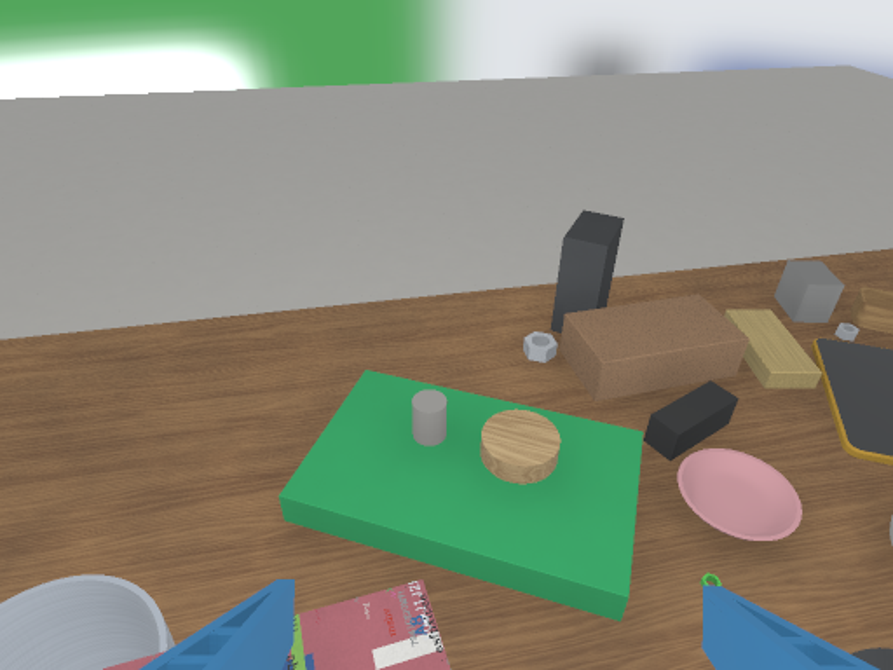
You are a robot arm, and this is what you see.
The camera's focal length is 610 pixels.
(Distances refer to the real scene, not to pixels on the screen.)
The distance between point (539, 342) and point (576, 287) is 5.9 cm.
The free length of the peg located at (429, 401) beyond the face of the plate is 3.1 cm.
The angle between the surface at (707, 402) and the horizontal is 0°.
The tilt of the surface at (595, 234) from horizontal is 1°.
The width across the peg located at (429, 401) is 2.4 cm.
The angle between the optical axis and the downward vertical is 54°.
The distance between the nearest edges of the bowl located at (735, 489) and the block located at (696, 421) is 1.1 cm.
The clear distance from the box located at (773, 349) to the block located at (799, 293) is 3.0 cm.
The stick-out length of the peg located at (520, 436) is 1.7 cm.
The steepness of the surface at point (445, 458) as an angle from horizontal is 0°.
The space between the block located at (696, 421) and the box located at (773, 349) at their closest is 6.1 cm.
